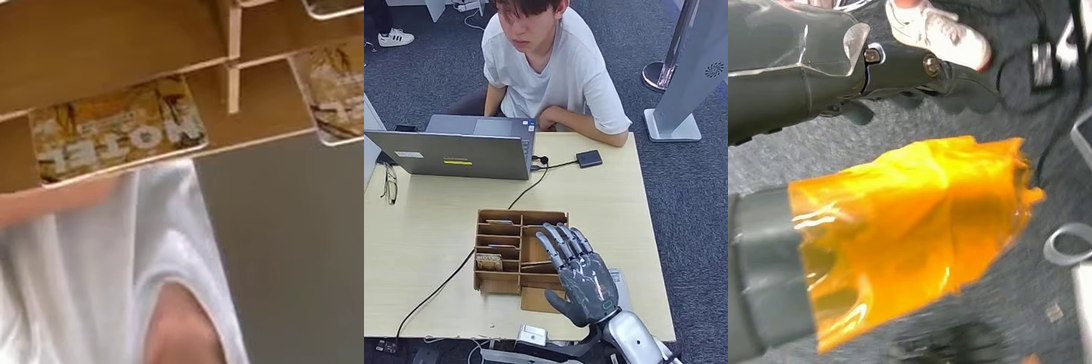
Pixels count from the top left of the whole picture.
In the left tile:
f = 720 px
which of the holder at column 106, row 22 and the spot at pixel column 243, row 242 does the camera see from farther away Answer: spot at pixel column 243, row 242
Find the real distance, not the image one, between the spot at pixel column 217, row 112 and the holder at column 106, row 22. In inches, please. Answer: 1.9
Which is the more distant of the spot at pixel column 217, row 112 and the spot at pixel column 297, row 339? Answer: spot at pixel column 297, row 339
